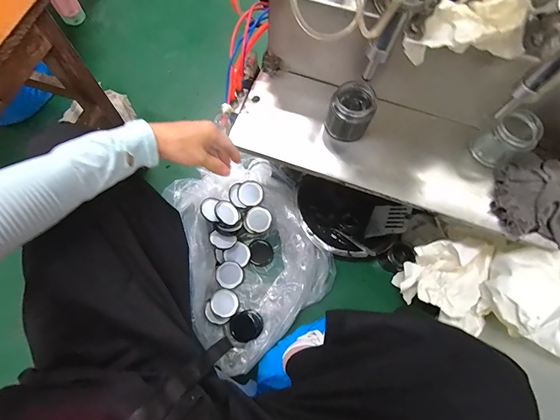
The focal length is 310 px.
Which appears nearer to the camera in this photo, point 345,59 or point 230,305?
point 345,59

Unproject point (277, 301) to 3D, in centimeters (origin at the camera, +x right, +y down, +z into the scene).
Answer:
(-0.8, 21.1, 71.1)

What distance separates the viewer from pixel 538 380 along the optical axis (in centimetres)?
57.8

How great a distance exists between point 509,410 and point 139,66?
3.770 feet

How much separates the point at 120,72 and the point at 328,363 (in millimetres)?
1006

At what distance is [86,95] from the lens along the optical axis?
0.553m

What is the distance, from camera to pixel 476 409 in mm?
322

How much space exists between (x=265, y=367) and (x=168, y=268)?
0.314 meters

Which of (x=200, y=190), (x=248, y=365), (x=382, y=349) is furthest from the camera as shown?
(x=200, y=190)

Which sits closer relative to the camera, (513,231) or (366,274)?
(513,231)

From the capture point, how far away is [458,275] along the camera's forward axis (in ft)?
1.964

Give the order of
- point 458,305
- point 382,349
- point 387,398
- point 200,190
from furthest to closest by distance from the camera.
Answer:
point 200,190
point 458,305
point 382,349
point 387,398

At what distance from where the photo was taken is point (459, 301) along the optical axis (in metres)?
0.580

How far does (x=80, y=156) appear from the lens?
30.2 cm

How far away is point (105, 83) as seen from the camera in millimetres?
947

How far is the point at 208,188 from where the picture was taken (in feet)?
2.422

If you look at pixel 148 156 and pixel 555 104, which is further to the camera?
pixel 555 104

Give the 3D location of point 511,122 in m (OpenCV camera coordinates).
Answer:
(0.327, -0.124, 0.475)

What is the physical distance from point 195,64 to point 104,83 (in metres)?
0.290

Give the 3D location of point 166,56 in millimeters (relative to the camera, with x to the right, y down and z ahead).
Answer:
(-374, -500, 1009)

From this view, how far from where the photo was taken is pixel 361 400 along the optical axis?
35.8 cm

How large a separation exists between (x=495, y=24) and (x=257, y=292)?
0.609 meters

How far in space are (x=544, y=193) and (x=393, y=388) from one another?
337 mm
